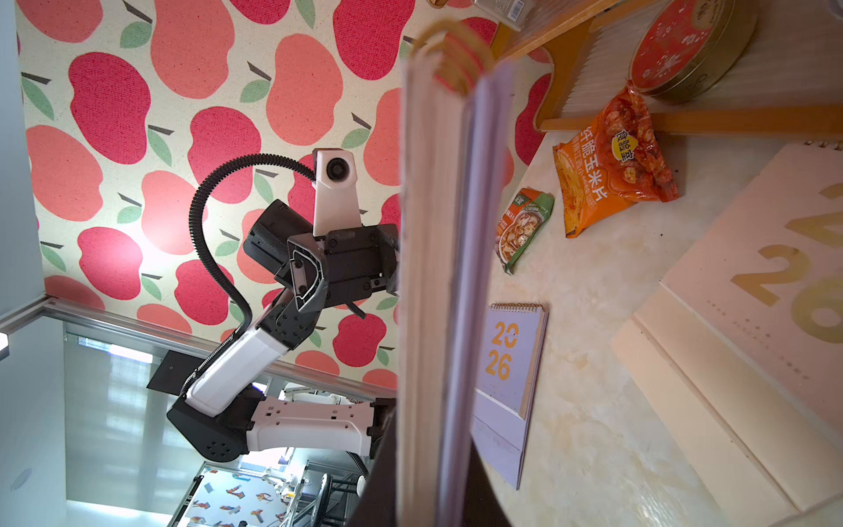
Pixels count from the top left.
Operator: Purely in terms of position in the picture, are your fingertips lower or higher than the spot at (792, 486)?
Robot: higher
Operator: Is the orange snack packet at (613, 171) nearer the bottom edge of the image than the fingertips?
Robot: no
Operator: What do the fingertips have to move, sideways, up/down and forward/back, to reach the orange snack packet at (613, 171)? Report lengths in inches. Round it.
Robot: 8 in right, 1 in up and 10 in forward
